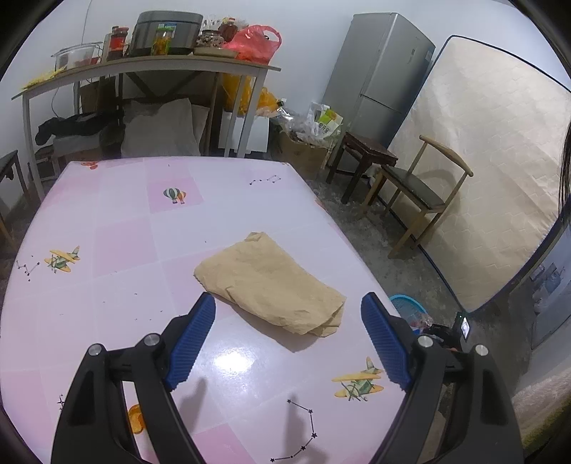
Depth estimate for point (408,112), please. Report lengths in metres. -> That's 1.426 metres.
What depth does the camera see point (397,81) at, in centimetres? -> Roughly 130.3 centimetres.
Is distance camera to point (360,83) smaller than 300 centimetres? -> yes
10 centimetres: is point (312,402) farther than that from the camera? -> yes
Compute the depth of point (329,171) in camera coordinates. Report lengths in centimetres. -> It's 167.5 centimetres away.
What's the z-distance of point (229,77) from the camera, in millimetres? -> It's about 1285 millimetres away.
